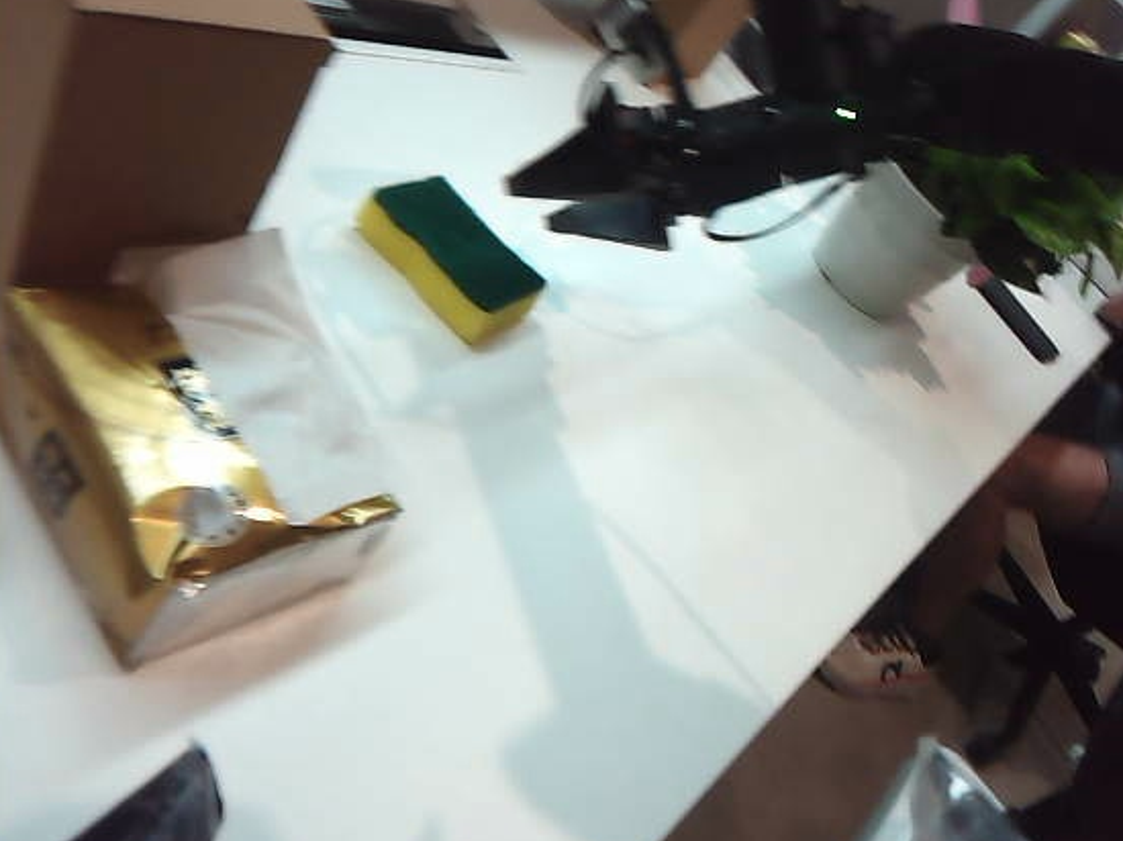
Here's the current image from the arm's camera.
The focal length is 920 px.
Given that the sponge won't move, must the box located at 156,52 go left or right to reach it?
right
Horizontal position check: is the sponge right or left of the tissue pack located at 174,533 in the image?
right
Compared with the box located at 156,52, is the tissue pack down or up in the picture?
down
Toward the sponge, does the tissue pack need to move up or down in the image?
up
